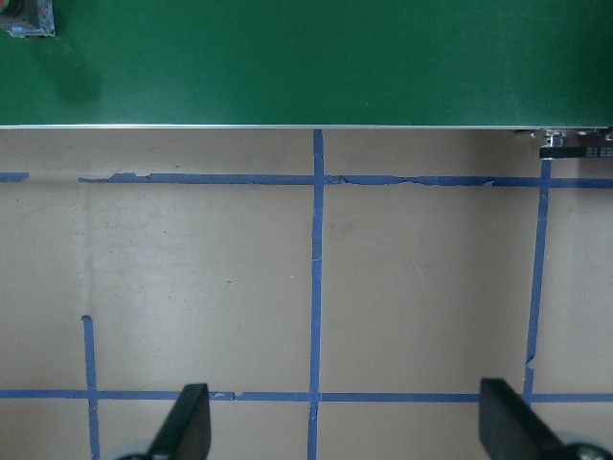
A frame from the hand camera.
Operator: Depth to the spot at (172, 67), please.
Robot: Its depth is about 14.9 inches.
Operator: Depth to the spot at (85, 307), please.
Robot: Its depth is about 19.0 inches.
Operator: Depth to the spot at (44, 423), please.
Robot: Its depth is about 19.7 inches.
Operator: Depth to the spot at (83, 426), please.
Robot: Its depth is about 19.7 inches.
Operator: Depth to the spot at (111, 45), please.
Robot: Its depth is about 14.8 inches.
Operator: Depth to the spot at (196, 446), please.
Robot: Its depth is about 5.1 inches.
